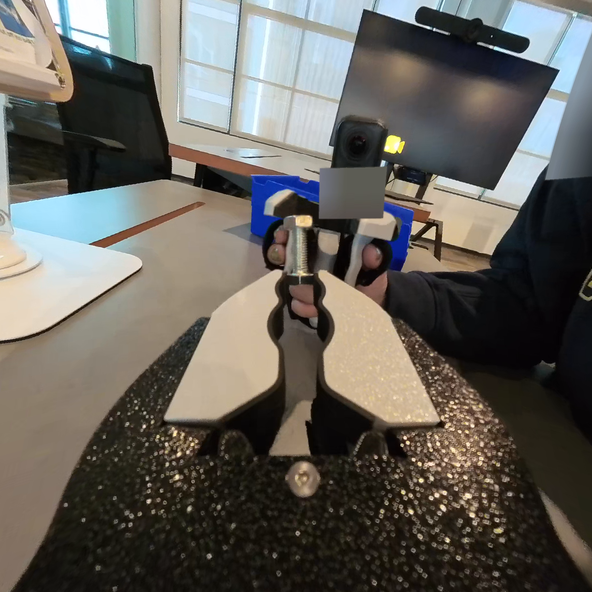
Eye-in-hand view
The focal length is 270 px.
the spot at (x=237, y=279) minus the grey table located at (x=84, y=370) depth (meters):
0.160
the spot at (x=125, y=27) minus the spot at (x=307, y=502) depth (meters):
2.992
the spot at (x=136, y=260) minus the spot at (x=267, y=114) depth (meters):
-3.335
